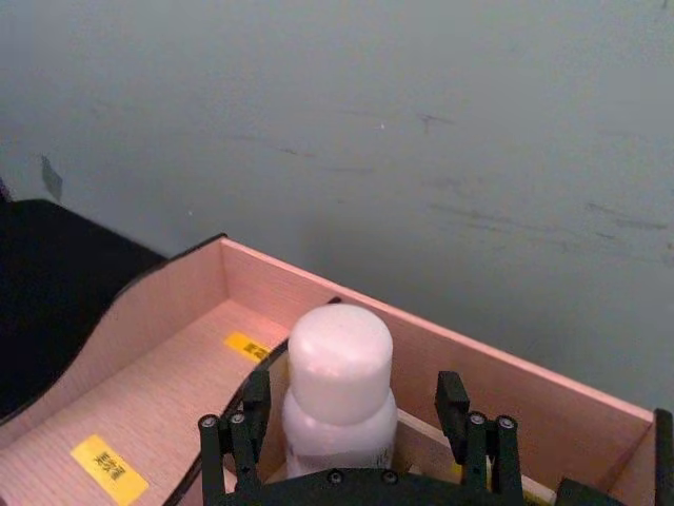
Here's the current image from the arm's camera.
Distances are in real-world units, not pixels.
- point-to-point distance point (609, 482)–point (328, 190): 26.0 cm
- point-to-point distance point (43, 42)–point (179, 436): 51.3 cm
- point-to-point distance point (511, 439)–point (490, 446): 0.8 cm
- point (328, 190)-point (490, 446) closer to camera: point (490, 446)
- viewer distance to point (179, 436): 22.6 cm
